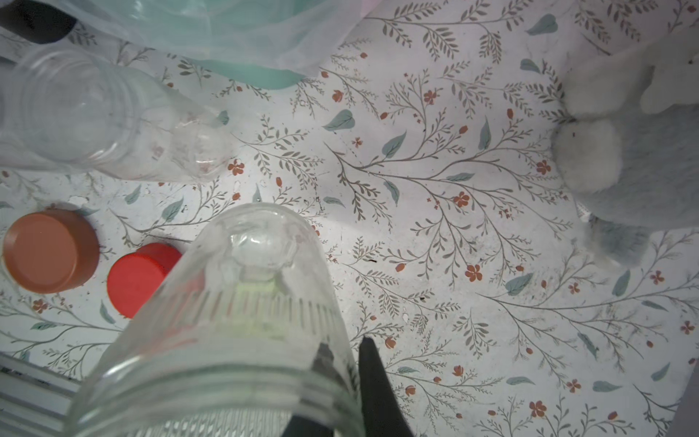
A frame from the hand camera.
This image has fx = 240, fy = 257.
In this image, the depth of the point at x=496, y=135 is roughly 0.259 metres.
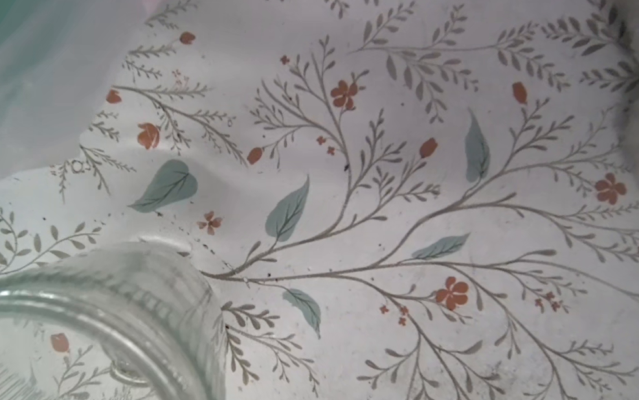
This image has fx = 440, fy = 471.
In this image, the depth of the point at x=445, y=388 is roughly 0.232 metres.
